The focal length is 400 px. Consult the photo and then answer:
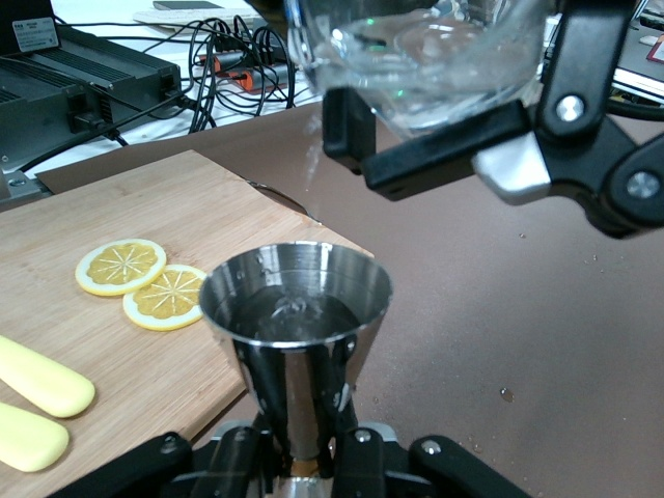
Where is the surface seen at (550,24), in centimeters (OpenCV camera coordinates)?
(6.6, -7.1, 12.3)

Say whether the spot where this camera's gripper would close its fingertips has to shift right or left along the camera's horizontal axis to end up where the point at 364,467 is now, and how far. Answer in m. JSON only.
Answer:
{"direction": "right", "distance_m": 0.017}

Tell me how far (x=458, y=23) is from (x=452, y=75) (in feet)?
0.05

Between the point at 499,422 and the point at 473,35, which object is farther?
the point at 499,422

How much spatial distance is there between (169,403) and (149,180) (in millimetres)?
236

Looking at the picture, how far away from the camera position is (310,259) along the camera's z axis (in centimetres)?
12.2

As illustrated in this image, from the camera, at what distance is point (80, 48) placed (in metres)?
0.51

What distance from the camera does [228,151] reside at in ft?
1.58

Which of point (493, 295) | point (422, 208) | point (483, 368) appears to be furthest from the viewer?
point (422, 208)

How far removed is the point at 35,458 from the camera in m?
0.19

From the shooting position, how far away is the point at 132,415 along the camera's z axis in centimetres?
21.6

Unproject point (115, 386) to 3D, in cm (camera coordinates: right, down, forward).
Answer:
(-12.5, 7.5, 22.6)

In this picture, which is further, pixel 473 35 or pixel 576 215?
pixel 576 215

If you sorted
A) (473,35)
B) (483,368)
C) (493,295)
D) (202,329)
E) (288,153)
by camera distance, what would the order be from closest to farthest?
(473,35) → (202,329) → (483,368) → (493,295) → (288,153)

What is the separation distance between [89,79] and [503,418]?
0.53 meters

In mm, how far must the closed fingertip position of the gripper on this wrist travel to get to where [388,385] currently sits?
132

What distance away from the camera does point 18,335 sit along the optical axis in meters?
0.24

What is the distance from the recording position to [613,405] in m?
0.31

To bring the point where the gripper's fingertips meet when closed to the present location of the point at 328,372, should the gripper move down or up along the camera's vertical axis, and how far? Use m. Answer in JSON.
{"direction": "up", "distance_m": 0.035}

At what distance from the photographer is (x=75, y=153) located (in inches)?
16.36

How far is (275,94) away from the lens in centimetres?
62.7

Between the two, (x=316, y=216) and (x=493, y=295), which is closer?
(x=493, y=295)

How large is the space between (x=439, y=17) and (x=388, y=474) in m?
0.13

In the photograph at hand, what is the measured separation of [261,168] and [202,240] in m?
0.16

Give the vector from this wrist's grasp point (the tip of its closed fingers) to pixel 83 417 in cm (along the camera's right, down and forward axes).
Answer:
(-12.2, 2.4, 4.5)

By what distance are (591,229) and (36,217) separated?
1.957 ft

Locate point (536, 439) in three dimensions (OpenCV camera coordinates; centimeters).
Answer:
(13.8, 12.8, 27.3)
